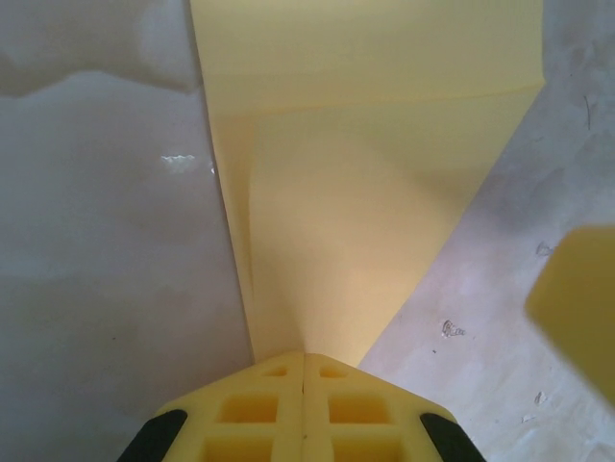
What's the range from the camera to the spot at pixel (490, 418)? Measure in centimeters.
14.7 centimeters

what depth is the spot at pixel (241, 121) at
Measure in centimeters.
7.6 centimeters

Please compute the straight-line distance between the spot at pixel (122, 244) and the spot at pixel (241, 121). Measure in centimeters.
3.3 centimeters

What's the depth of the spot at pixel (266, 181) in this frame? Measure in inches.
3.2 inches

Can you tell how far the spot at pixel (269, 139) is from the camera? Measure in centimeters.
8.0 centimeters

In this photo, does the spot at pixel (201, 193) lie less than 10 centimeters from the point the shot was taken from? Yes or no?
yes

